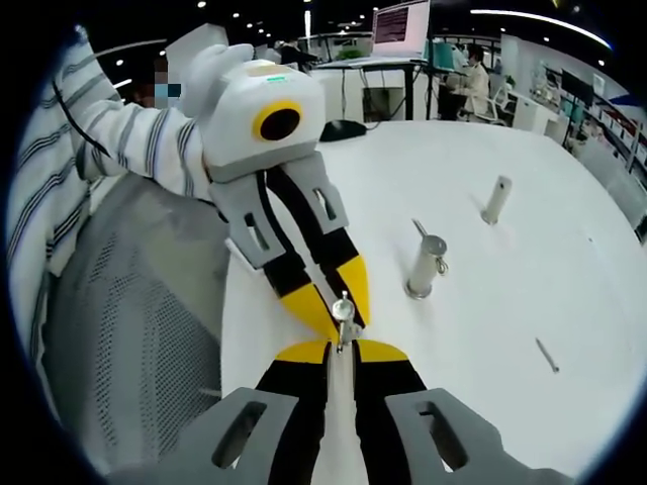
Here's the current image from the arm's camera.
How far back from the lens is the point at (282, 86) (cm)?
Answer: Around 7.6 centimeters.
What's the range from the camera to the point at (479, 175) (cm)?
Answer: I'd estimate 29.2 centimeters.
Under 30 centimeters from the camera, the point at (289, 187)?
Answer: Yep.
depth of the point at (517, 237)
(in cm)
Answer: Approximately 20.3 centimeters.
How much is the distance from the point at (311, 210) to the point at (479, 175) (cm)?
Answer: Around 32.0 centimeters.
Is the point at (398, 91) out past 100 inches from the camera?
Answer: Nope.
